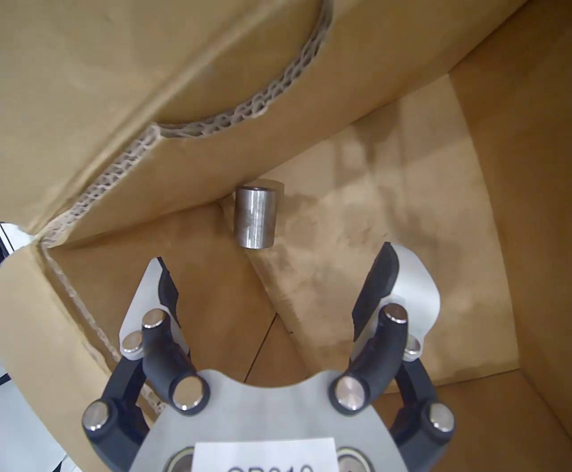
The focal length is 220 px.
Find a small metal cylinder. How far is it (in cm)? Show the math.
Pixel: (256, 217)
Edge pixels: (253, 248), (256, 186)
Size in pixels = √((256 − 253)² + (248 − 186)²) = 62 px
True size ≈ 5.7 cm
Depth = focal length × true size / size in pixels = 220 × 5.7 / 62 = 20.2 cm
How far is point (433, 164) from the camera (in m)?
0.18
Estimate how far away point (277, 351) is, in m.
0.23
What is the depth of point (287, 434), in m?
0.05
